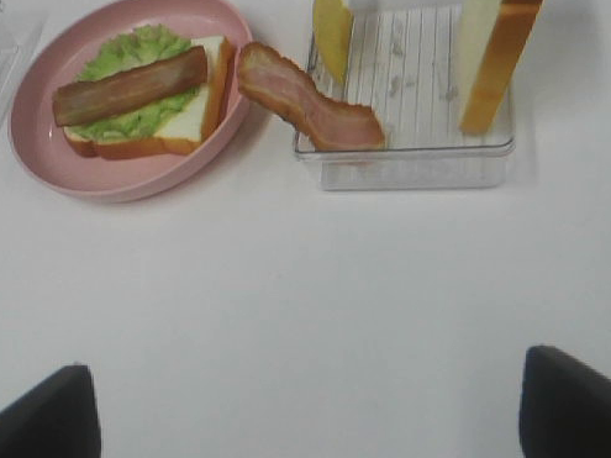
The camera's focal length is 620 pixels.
horizontal and vertical TCP correction for the bacon strip located at (x=80, y=103) (inches; count right and up as positive): -6.2, 0.0
forward gripper travel left to the bacon strip located at (x=80, y=103) (inches): 14.8
